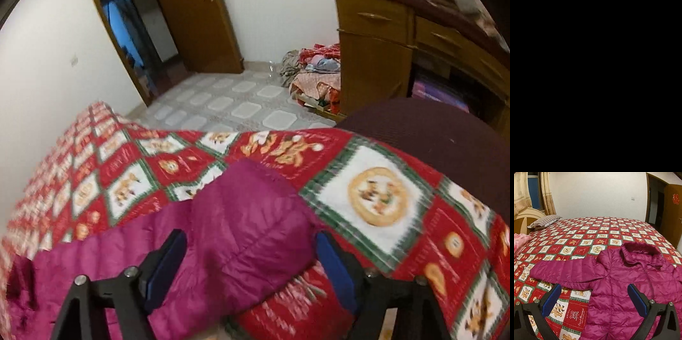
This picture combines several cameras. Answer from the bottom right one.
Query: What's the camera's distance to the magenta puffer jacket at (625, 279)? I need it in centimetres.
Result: approx. 26 cm
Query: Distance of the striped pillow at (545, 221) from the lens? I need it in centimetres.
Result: approx. 95 cm
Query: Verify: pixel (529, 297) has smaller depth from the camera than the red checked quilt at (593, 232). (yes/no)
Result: yes
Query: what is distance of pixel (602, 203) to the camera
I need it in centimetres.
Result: approx. 165 cm
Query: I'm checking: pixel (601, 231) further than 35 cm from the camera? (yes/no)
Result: yes
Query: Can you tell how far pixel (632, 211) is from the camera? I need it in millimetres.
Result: approx. 1714 mm
